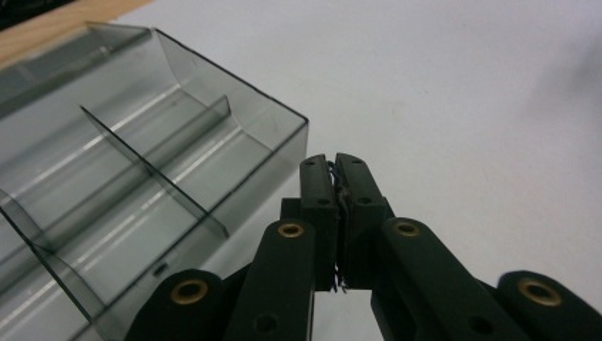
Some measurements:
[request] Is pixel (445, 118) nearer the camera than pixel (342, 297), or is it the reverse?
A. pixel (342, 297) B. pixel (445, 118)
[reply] A
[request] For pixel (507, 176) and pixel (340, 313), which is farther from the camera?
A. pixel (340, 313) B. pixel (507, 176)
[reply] B
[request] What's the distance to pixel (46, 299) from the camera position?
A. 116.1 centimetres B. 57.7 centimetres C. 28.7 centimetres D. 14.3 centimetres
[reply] D
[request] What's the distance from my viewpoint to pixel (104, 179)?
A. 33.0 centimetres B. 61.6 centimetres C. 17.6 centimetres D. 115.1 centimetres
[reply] C
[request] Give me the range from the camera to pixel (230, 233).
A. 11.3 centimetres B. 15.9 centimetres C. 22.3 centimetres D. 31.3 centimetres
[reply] B
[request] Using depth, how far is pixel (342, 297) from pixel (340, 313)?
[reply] 0.7 centimetres
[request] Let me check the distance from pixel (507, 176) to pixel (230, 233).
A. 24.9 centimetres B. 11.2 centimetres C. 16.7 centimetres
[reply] C
